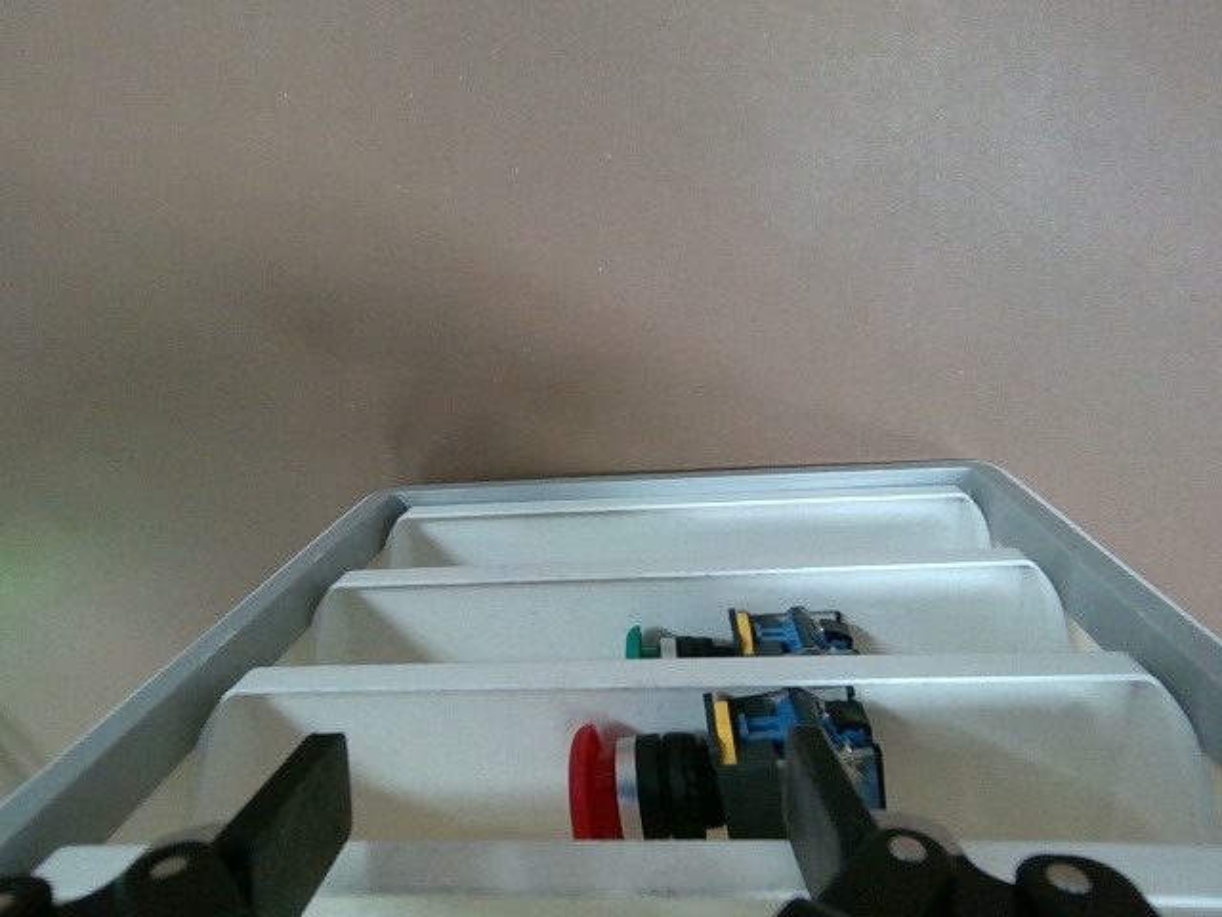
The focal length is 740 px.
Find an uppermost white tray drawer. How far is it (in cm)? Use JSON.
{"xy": [881, 516], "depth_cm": 31.2}
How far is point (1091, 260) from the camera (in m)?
0.292
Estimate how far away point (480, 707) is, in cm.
20.0
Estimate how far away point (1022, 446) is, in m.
0.319
